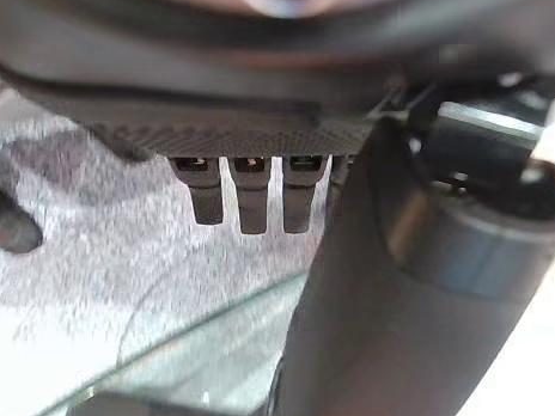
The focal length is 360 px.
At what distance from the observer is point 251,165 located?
14.0cm

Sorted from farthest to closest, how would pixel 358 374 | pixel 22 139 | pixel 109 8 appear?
pixel 22 139 → pixel 358 374 → pixel 109 8

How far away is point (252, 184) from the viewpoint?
152 millimetres

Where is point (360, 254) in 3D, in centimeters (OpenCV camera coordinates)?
(1.4, 0.8, 6.3)

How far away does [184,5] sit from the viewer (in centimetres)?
4.9

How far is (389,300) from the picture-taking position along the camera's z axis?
0.198 feet

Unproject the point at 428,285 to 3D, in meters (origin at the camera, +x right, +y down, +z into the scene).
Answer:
(0.024, 0.012, 0.056)

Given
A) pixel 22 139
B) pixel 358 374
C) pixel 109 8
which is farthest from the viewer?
pixel 22 139

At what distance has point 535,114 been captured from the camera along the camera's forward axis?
0.181ft

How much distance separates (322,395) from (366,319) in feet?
0.083

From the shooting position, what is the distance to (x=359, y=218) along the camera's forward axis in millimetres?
63

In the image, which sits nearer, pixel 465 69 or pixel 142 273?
pixel 465 69

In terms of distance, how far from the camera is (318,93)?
0.193 feet

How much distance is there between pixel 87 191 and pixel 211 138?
21.99 inches

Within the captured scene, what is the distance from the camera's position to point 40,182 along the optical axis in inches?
21.29

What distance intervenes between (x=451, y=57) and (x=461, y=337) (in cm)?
4.2

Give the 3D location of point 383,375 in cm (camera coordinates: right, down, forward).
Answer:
(2.0, 3.2, 6.7)

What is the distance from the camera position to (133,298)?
0.619m

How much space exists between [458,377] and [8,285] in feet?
2.249

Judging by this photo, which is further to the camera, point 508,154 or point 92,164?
point 92,164

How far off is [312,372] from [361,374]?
13 millimetres

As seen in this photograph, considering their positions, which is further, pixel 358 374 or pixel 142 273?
pixel 142 273

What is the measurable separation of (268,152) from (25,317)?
2.215 feet
